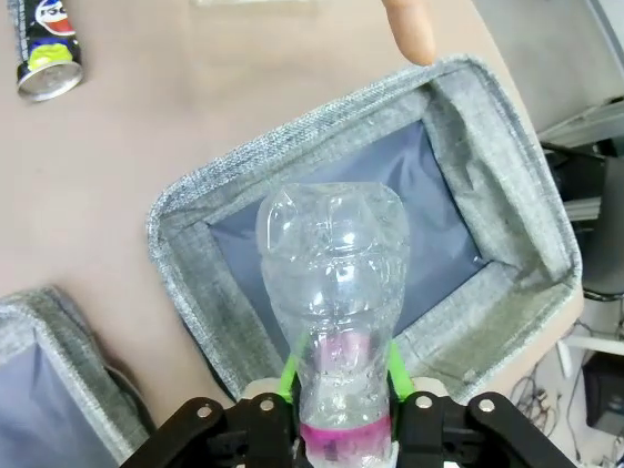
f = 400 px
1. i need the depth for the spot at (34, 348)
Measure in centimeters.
23.4 centimeters
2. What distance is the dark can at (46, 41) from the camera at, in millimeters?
210 millimeters
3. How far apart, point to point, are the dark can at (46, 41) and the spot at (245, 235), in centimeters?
20.6 centimeters
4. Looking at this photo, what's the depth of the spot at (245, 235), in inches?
11.4 inches
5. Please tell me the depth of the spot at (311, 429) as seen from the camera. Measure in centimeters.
11.2 centimeters
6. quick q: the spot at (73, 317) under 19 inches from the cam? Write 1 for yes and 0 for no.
1
